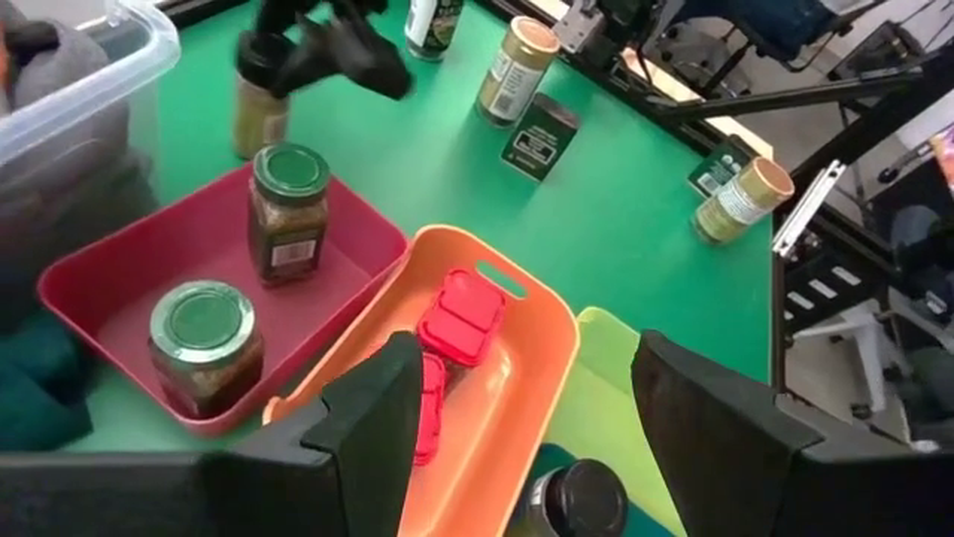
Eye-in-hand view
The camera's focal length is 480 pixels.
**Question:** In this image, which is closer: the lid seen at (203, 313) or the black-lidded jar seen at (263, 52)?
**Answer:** lid

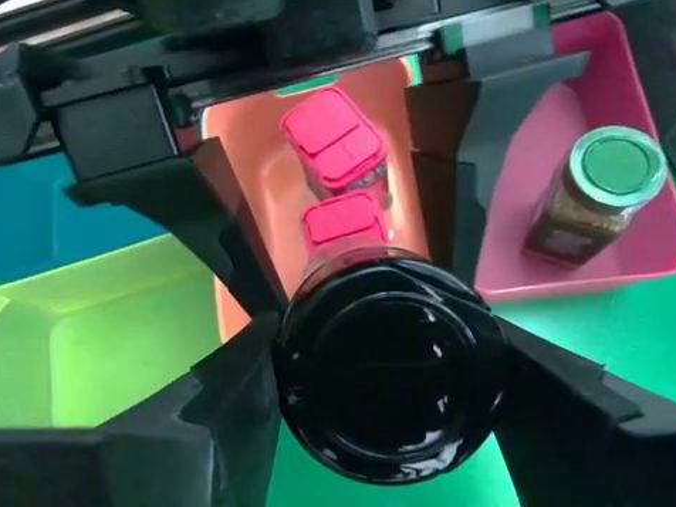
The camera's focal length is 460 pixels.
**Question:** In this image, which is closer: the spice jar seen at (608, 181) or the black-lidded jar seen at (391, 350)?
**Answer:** black-lidded jar

